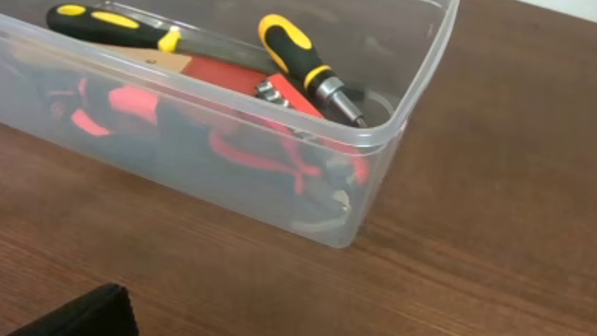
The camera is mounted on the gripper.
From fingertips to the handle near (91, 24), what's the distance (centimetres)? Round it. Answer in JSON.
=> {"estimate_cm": 37}
